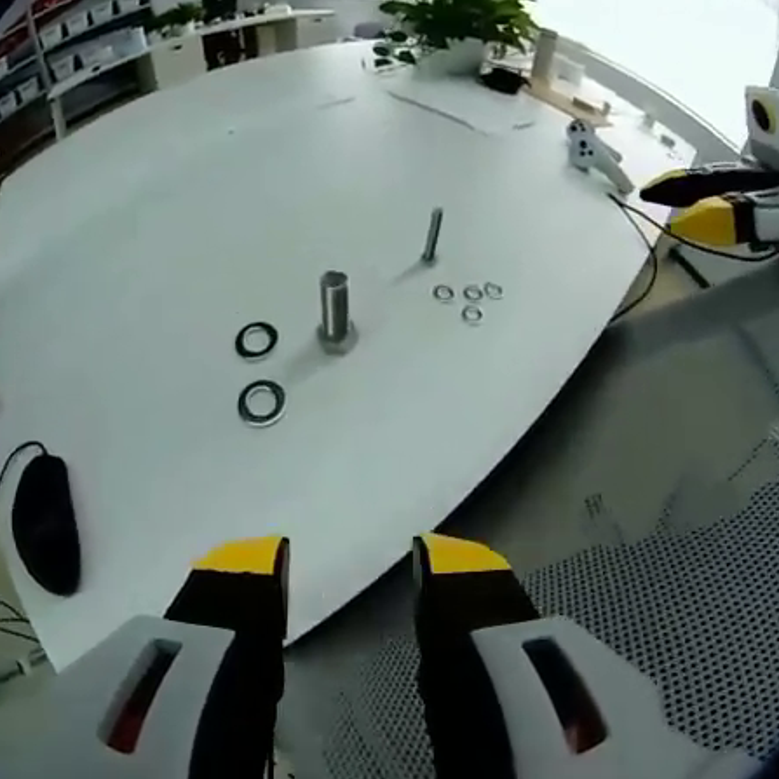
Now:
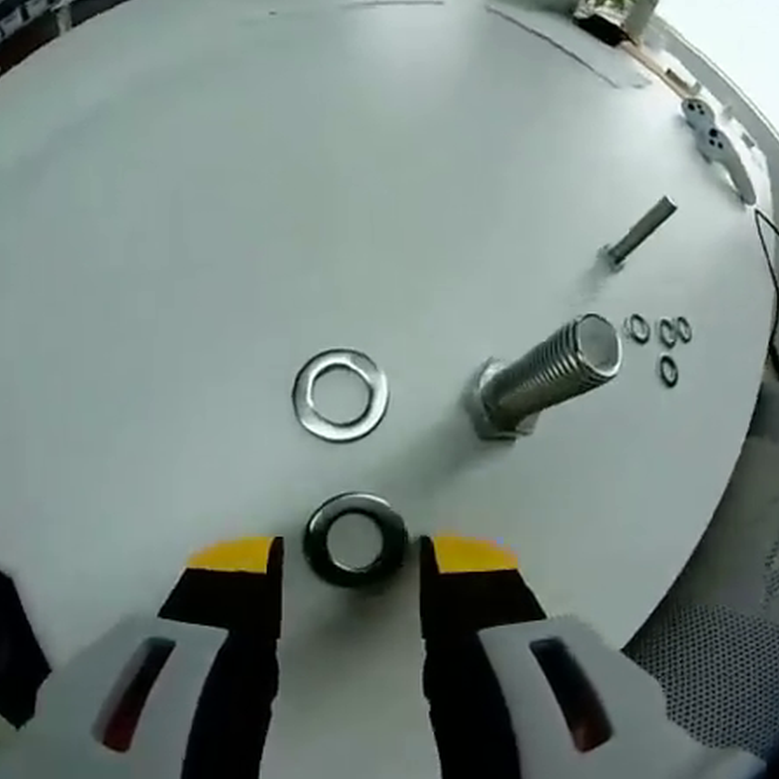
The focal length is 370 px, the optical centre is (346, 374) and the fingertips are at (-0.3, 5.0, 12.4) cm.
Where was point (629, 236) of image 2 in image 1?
[427, 239]
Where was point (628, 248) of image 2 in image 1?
[431, 247]
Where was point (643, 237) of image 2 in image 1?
[436, 239]
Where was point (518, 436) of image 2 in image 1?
[346, 349]
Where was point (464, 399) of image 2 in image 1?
[318, 334]
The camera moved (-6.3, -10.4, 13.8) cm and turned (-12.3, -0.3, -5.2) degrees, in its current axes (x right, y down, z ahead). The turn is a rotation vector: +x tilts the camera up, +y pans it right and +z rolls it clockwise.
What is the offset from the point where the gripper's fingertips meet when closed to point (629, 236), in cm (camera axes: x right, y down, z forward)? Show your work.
Same point in image 1: (427, 239)
Lens distortion: too large to triangulate
Estimated depth ≈ 14.3 cm
Right of the camera ≈ 15.1 cm
Down from the camera ≈ -7.3 cm
From the fingertips = (right, down, depth) − fingertips = (15.1, -7.3, 14.3) − (-0.3, 5.0, 12.4) = (15.4, -12.3, 1.9) cm
If I closed now, would that point be between the fingertips? no
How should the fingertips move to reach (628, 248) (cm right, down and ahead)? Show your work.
Same point in image 1: (431, 247)
Lens distortion: too large to triangulate
Estimated depth ≈ 14.9 cm
Right of the camera ≈ 15.4 cm
Down from the camera ≈ -6.9 cm
From the fingertips = (right, down, depth) − fingertips = (15.4, -6.9, 14.9) − (-0.3, 5.0, 12.4) = (15.7, -11.9, 2.5) cm
If I closed now, would that point be between the fingertips? no
